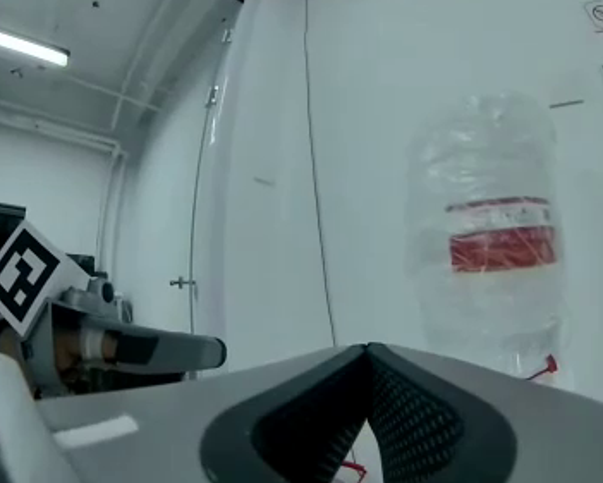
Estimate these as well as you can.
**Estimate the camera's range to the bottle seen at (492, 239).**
approximately 28.5 cm

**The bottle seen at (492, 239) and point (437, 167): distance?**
approximately 14.1 cm

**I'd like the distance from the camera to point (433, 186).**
approximately 35.7 cm

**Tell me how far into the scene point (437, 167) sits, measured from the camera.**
approximately 35.2 cm

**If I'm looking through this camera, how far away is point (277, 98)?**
approximately 108.6 cm

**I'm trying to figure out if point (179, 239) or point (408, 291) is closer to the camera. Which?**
point (408, 291)

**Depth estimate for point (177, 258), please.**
approximately 189.6 cm

